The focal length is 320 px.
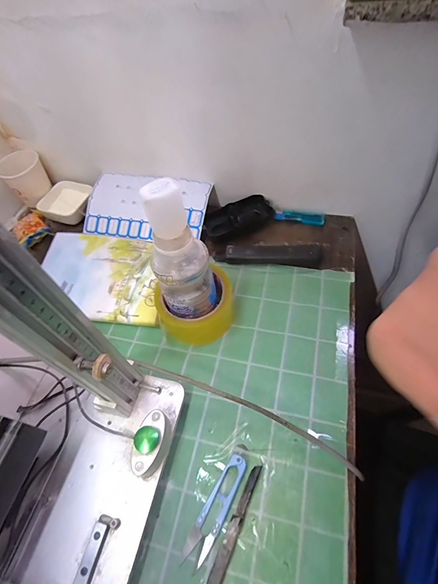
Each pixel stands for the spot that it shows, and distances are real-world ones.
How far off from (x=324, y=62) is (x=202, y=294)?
0.286m

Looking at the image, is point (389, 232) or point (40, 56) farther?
point (389, 232)

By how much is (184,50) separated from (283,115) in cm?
14.4

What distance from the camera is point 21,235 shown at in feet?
1.690

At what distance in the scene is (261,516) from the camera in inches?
11.82

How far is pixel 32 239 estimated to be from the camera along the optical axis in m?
0.518

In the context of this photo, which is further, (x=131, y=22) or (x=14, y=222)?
(x=14, y=222)

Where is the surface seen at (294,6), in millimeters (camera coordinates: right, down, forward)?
(74, -281, 311)

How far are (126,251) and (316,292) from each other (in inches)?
11.34

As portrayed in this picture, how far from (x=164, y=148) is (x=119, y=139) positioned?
7.2 centimetres

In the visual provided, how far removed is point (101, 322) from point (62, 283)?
0.097 meters

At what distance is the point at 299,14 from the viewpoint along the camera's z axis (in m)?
0.314

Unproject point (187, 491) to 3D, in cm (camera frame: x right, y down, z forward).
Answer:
(-3.2, 20.0, 31.8)

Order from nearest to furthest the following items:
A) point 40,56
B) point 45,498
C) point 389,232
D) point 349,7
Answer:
point 349,7 < point 45,498 < point 40,56 < point 389,232

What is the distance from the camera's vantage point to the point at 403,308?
4.96 inches

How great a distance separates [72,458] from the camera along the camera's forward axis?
0.330 metres

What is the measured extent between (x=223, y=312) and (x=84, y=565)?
0.266 meters

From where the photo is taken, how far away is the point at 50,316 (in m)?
0.206

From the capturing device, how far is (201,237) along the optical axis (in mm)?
485

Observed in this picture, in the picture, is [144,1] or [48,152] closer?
[144,1]

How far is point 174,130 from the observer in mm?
461

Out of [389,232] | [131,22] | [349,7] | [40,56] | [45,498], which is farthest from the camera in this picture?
[389,232]

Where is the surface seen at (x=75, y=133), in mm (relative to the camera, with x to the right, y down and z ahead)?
(-226, -250, 500)
